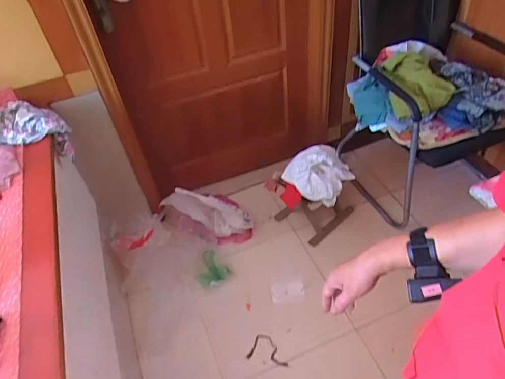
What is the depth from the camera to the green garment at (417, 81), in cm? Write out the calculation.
Opposite edges: (390, 104), (455, 87)
True span across the line of sight ≈ 26.0 cm
Apparent span = √((455 - 390)² + (104 - 87)²) = 67 px
Focal length ≈ 400 px
Distance = focal length × true span / apparent span = 400 × 26.0 / 67 = 155.2 cm
